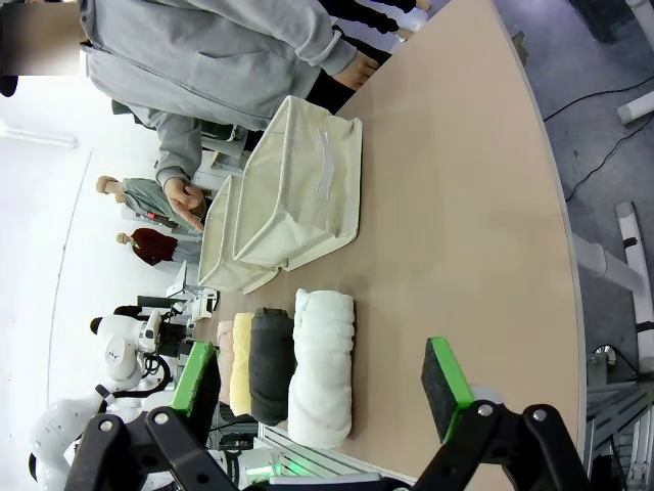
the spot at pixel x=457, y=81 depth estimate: 41 centimetres
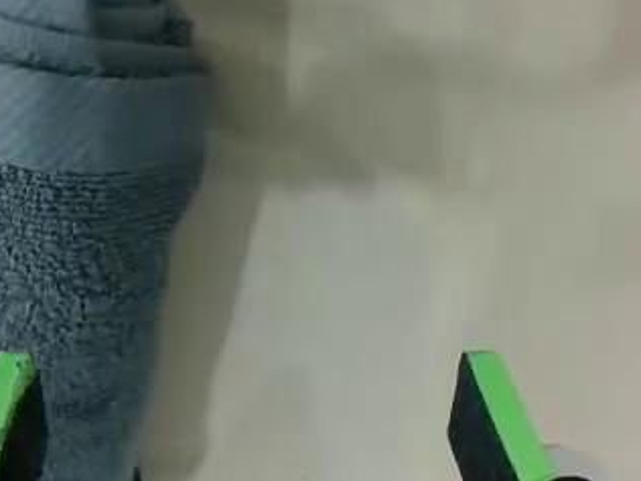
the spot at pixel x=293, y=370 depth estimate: 24 centimetres
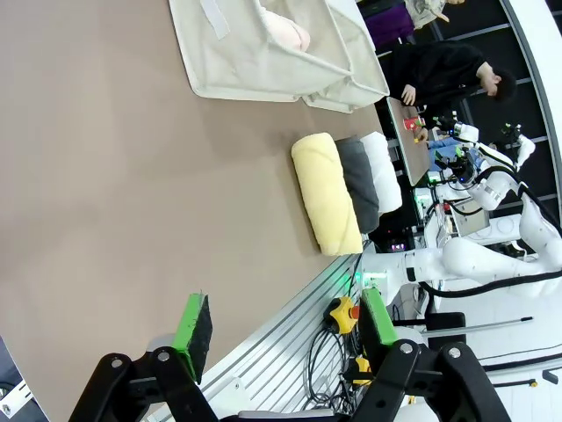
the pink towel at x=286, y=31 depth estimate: 48 centimetres
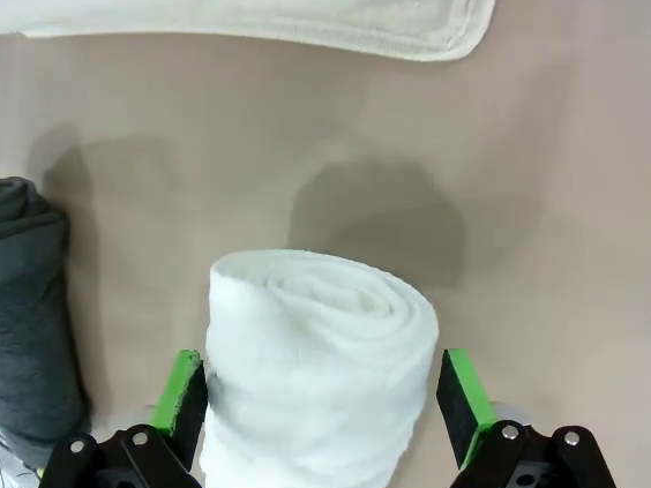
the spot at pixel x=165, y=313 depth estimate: 22 centimetres
